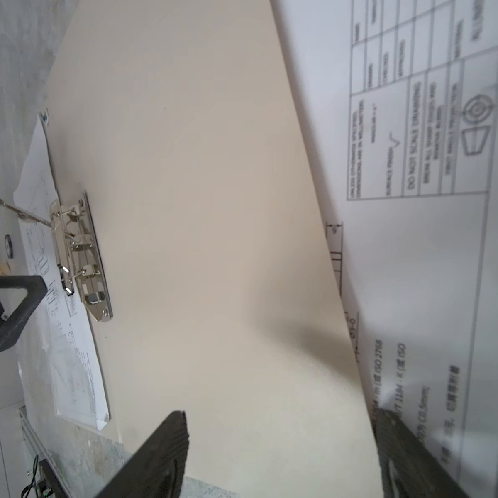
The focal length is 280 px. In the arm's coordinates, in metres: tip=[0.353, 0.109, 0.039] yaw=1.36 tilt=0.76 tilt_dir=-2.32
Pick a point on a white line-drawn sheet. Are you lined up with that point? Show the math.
White line-drawn sheet: pixel (419, 80)
Going straight down, the gripper lands at: (316, 392)
Error right in the picture ≈ 0.036 m
Error up in the picture ≈ 0.101 m
Picture right, in the arm's axes = (cos(yaw), sin(yaw)) = (cos(1.36), sin(1.36)) = (0.209, 0.978)
Picture up, in the arm's axes = (-sin(yaw), cos(yaw)) = (-0.978, 0.209)
Move = error right * picture right + error up * picture up = 0.036 * (0.209, 0.978) + 0.101 * (-0.978, 0.209) = (-0.091, 0.056) m
New position = tip + move = (0.353, 0.109) + (-0.091, 0.056) = (0.262, 0.165) m
Length of the move = sqrt((-0.091)^2 + 0.056^2) = 0.107 m
Lined up (within 0.02 m)? 0.107 >= 0.02, so no
